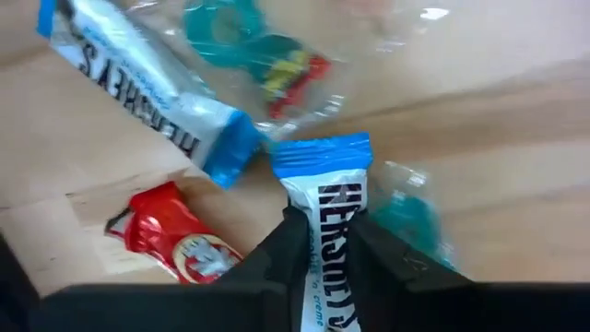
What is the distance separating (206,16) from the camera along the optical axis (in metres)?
0.100

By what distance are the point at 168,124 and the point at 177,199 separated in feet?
0.105

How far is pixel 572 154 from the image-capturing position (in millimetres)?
103

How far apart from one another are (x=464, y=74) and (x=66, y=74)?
147 millimetres

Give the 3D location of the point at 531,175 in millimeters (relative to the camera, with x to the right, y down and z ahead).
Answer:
(85, 2, 107)

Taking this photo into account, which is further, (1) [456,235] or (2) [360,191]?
(1) [456,235]

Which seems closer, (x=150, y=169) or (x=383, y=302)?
(x=383, y=302)

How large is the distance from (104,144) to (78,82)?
0.025m

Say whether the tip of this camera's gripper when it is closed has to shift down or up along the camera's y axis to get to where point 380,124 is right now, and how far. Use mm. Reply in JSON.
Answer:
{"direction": "up", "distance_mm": 35}

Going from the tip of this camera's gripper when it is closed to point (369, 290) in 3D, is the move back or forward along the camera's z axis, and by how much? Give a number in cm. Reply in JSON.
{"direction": "back", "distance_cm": 3.6}

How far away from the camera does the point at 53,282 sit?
15.2 centimetres

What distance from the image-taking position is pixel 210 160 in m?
0.106

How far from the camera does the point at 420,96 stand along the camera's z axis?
0.338 ft

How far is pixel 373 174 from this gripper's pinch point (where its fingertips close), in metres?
0.026

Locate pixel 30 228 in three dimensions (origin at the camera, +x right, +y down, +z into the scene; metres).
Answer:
(-0.129, 0.029, 0.142)

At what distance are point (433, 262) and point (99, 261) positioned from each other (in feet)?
0.495

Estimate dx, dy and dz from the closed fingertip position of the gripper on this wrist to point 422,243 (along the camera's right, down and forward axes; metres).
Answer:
(0.038, 0.010, 0.004)

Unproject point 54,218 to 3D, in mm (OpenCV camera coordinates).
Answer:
(-114, 23, 139)

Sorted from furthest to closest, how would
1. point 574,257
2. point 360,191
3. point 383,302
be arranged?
point 574,257 → point 360,191 → point 383,302

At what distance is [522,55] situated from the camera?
0.095 m

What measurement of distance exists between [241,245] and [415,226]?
0.072 meters

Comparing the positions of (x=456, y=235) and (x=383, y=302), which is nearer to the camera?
(x=383, y=302)

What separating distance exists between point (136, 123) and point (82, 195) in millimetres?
47

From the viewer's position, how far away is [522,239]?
0.115 m

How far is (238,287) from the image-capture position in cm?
3.6

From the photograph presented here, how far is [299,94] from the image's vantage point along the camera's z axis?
0.105m

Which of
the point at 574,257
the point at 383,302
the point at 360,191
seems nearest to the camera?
the point at 383,302
